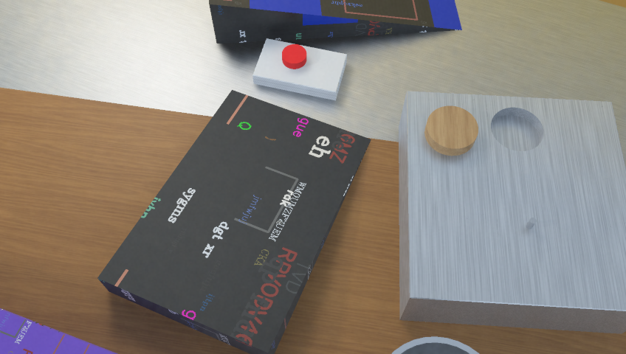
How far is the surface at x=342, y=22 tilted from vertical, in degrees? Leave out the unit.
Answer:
0
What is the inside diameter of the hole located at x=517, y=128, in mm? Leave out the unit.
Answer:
36
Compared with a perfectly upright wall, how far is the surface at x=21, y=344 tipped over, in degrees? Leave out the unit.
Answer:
90
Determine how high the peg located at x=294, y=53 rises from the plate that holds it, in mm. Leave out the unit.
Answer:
7
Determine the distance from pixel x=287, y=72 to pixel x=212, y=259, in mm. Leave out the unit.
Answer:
169
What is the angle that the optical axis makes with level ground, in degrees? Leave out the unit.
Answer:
61
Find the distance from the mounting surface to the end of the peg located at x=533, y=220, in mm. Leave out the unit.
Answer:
8
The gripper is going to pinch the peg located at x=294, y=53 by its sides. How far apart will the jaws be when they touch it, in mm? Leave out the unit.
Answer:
20
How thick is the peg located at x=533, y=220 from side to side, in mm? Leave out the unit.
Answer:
4
